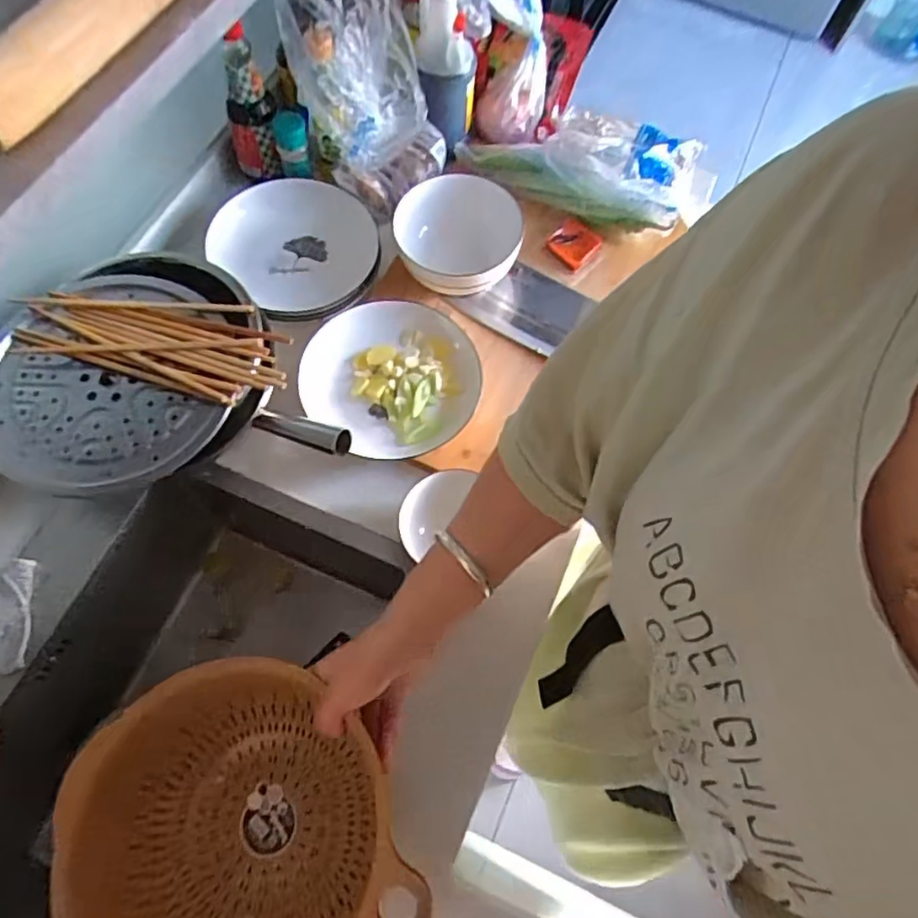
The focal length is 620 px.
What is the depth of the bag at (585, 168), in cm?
84.7
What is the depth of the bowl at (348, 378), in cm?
71.4
